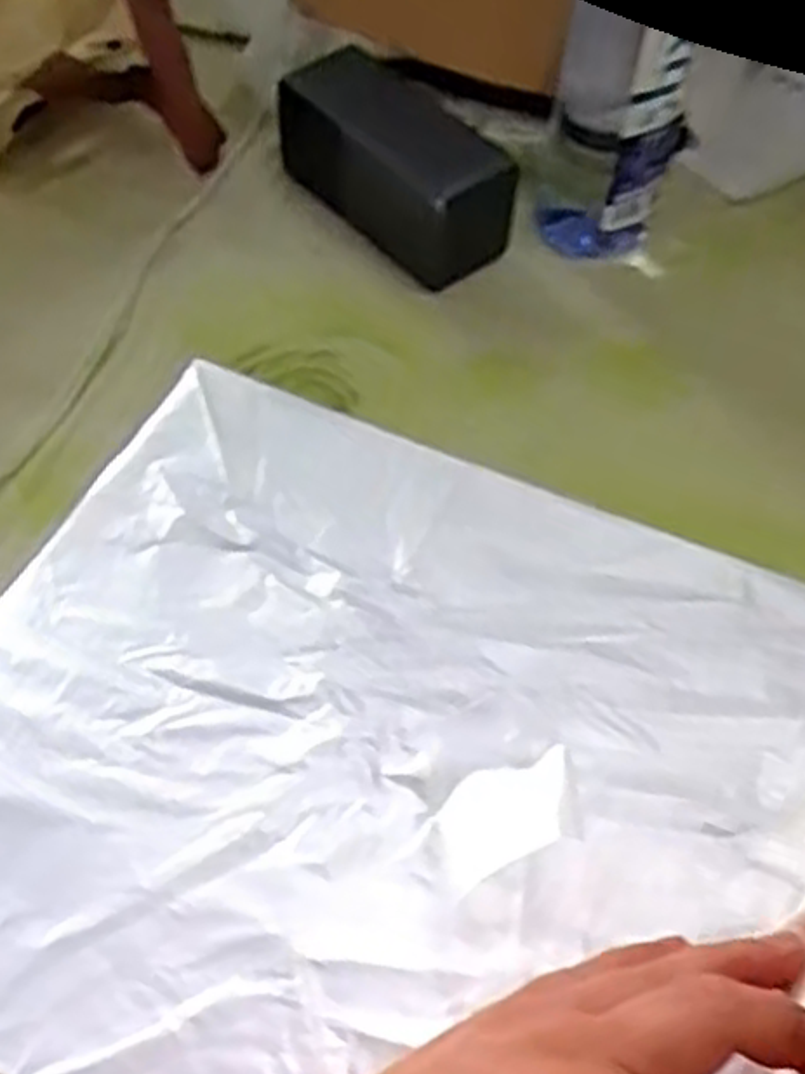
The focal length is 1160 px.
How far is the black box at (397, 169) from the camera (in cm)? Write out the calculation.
Edges: (286, 74), (503, 253)
Actual span ≈ 13.9 cm
Span in the image = sqrt((503 - 286)^2 + (253 - 74)^2) = 281 px
Distance from the camera = focal length * actual span / span in the image = 1160 * 13.9 / 281 = 57.4 cm
